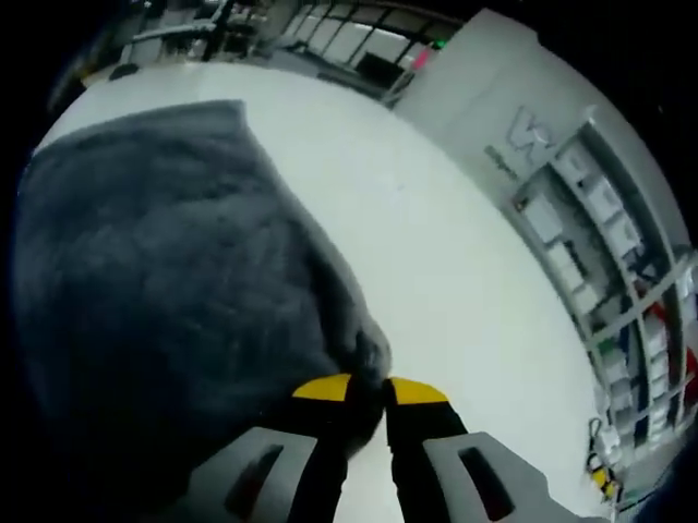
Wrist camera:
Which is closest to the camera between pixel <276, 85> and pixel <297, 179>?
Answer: pixel <297, 179>
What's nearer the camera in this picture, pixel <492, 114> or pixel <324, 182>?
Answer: pixel <324, 182>
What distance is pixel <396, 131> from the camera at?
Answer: 0.61 m
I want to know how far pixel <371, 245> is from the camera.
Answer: 0.22 m
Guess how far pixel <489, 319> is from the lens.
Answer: 0.25 m
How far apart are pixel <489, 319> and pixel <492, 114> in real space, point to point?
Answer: 2.57 m
